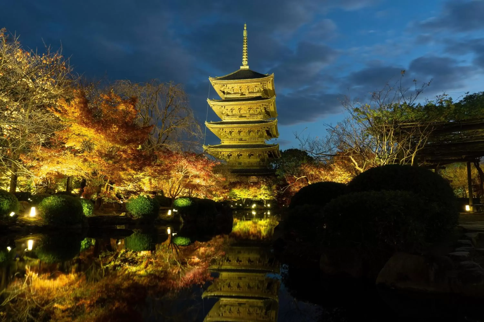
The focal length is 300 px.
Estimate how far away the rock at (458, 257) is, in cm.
510.5
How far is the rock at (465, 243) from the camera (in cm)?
635.9
